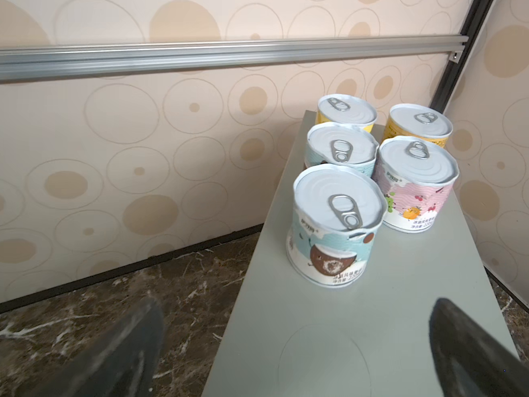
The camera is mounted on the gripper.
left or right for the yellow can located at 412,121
Right!
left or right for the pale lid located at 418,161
Right!
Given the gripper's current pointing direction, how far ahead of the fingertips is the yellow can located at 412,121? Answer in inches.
10.0 inches more.
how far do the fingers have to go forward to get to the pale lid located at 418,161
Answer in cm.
Close to 17.5 centimeters.
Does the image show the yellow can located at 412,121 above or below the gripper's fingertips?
In the image, the yellow can located at 412,121 is above the gripper's fingertips.
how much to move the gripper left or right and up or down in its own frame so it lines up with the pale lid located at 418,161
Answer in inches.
You'd move 4.9 inches to the right and 1.3 inches down.
